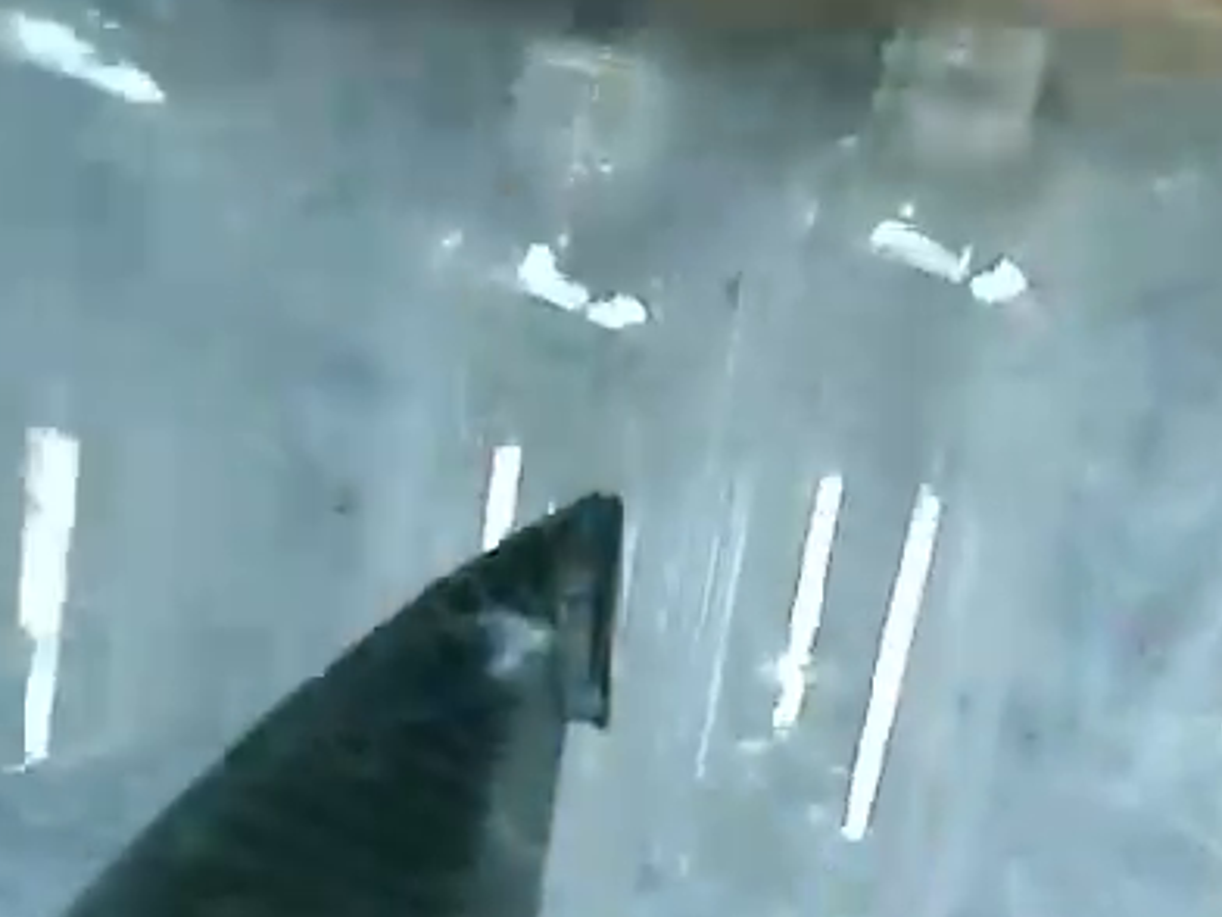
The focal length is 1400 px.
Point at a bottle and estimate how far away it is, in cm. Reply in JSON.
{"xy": [852, 628], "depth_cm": 20.1}
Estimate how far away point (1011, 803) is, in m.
0.21
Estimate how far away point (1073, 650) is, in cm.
20.1
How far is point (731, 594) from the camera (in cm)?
20.1
